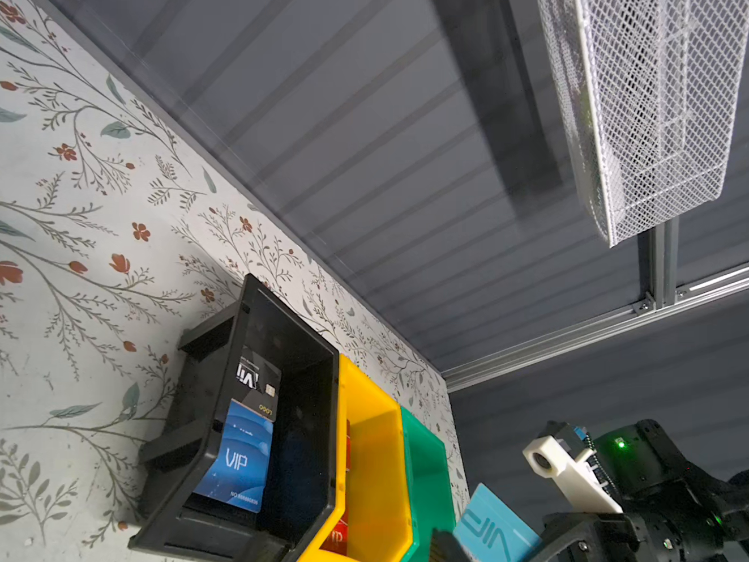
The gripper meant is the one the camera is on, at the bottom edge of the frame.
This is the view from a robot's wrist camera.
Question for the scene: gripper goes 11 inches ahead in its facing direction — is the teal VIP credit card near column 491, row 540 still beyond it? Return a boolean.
false

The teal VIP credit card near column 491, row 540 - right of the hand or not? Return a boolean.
true

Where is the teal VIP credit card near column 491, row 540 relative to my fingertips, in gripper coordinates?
right: 5.1 inches, down: 8.5 inches, forward: 6.4 inches

